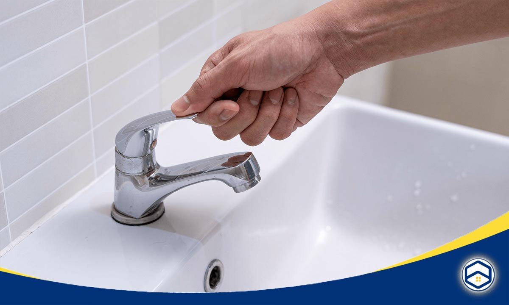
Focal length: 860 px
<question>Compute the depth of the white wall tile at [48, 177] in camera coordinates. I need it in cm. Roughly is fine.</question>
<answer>Somewhere near 82 cm.</answer>
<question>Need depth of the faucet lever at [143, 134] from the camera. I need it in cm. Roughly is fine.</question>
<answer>Maybe 77 cm.</answer>
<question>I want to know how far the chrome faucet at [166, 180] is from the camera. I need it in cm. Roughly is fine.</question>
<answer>80 cm or so.</answer>
